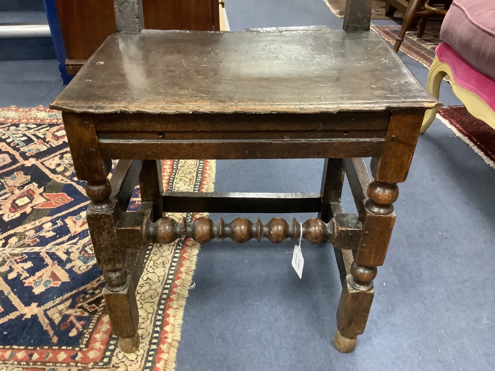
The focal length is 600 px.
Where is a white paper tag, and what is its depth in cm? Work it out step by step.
Pixel: (298, 257)
Opposite edges: (299, 277), (300, 223)
Size in pixels = √((300 − 299)² + (277 − 223)²) = 54 px
True size ≈ 9.0 cm
Depth = focal length × true size ÷ size in pixels = 600 × 9.0 ÷ 54 = 100.0 cm
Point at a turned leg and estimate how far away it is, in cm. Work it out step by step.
Pixel: (377, 226)
Opposite edges: (342, 350), (407, 111)
Size in pixels = √((407 − 342)² + (350 − 111)²) = 248 px
True size ≈ 35.0 cm
Depth = focal length × true size ÷ size in pixels = 600 × 35.0 ÷ 248 = 84.7 cm
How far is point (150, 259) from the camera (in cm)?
116.9
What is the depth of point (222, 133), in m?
0.80
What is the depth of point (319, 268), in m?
1.16
